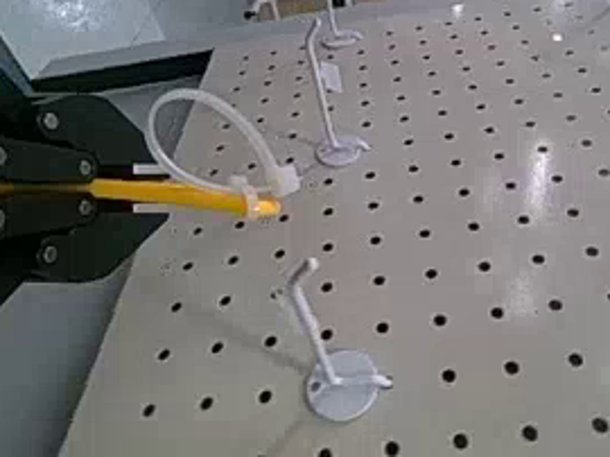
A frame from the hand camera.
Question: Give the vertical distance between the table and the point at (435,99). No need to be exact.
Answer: Its height is 0.00 m.

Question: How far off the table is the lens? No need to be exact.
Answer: The camera is at 0.22 m.

